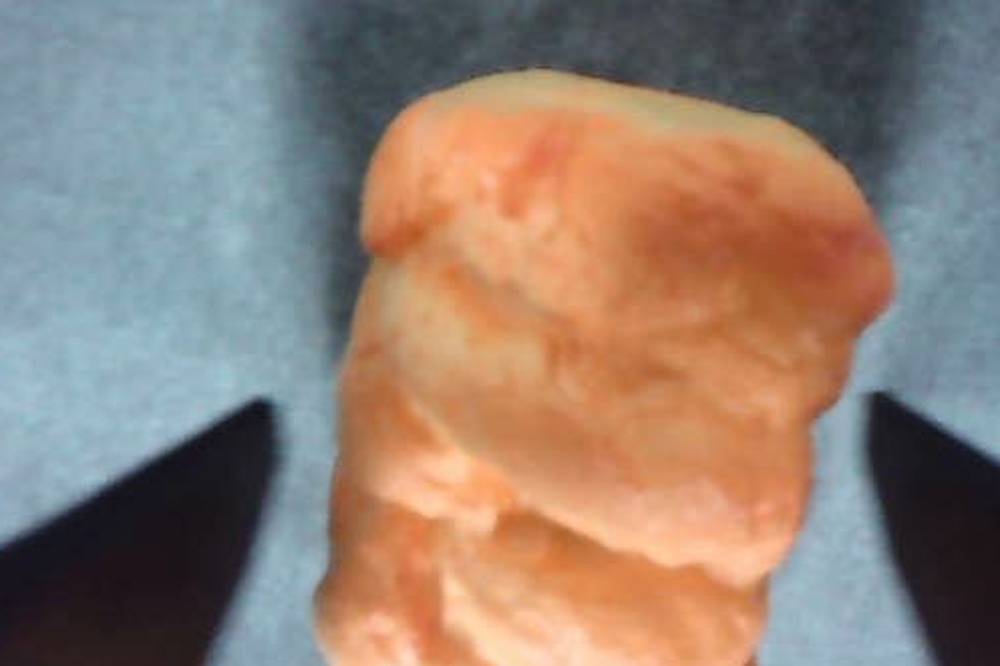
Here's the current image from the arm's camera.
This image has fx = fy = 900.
The z-distance from the camera to the lumpy golden-orange bread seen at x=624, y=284 is 3 inches.
